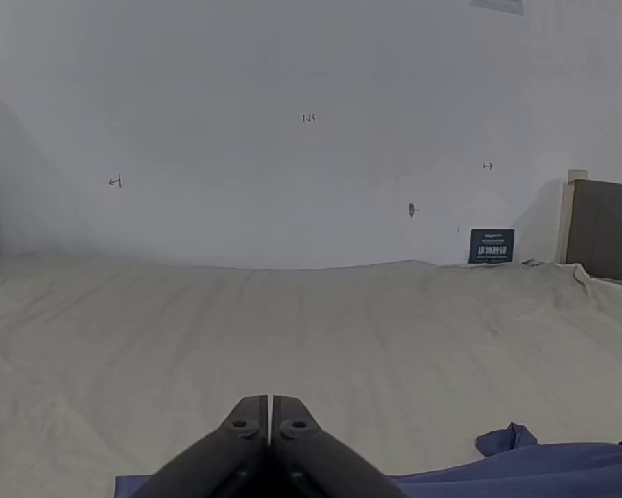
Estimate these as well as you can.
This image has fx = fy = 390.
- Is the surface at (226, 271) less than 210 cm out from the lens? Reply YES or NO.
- YES
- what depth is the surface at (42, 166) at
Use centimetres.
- 113.6 cm
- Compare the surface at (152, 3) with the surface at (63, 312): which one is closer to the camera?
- The surface at (63, 312)
